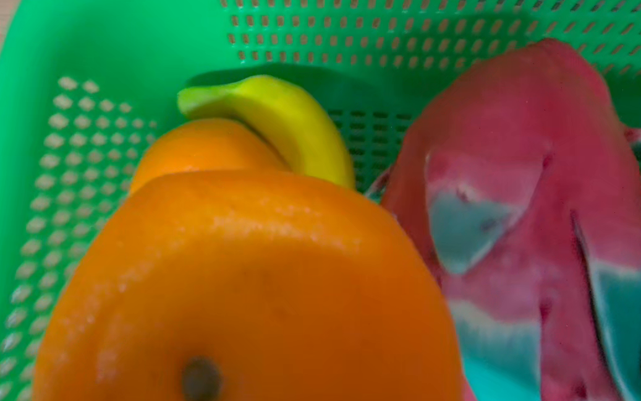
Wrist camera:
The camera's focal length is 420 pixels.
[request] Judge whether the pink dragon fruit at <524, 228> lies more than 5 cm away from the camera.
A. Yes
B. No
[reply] A
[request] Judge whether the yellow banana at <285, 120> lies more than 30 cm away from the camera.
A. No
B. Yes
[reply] A
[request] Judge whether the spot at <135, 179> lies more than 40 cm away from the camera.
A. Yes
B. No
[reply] B
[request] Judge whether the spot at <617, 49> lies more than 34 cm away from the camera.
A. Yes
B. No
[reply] B
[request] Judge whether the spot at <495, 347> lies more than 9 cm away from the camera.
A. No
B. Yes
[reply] B
